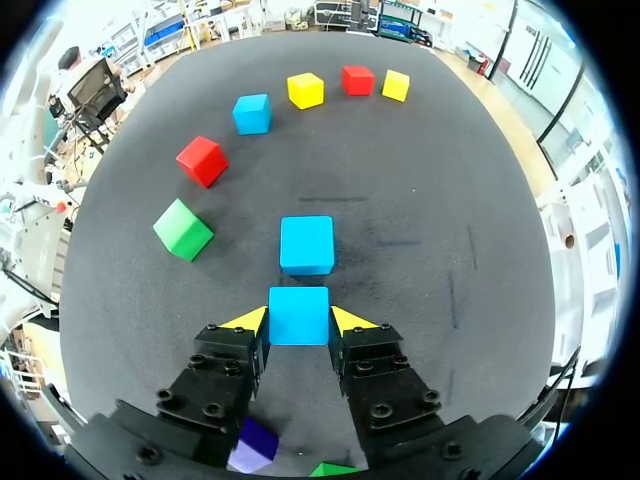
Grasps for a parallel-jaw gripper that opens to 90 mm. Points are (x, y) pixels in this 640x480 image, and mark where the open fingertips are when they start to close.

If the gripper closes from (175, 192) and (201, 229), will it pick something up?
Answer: No

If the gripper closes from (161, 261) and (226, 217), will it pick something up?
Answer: Yes

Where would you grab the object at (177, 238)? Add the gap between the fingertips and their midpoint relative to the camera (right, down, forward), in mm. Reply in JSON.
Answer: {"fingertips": [[165, 258], [214, 208]], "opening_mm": 58, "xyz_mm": [-92, 1, 147]}

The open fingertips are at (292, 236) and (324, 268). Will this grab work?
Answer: No

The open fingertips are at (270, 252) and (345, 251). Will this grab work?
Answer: Yes

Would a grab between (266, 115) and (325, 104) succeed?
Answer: No

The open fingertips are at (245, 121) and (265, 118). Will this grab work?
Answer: No

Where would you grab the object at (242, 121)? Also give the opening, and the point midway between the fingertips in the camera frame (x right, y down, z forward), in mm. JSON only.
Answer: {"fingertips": [[231, 123], [280, 117]], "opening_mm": 53, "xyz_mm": [-52, -116, 191]}

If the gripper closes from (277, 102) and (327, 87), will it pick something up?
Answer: Yes

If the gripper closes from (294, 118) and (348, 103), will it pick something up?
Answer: No

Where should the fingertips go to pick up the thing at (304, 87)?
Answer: [[285, 102], [325, 90]]

